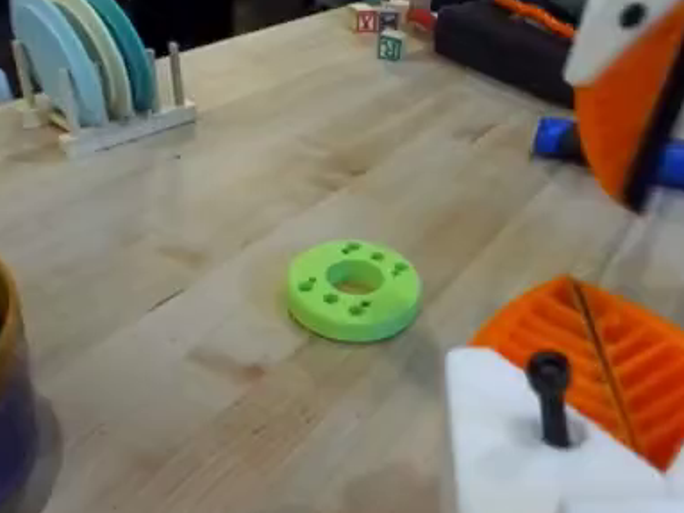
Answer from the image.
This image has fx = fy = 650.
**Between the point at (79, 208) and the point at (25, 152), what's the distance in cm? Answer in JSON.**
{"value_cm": 9.9}

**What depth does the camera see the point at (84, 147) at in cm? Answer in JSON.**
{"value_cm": 57.2}

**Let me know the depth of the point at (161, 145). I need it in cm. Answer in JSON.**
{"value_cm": 59.7}

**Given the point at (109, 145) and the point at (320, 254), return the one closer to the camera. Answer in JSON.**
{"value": "point at (320, 254)"}

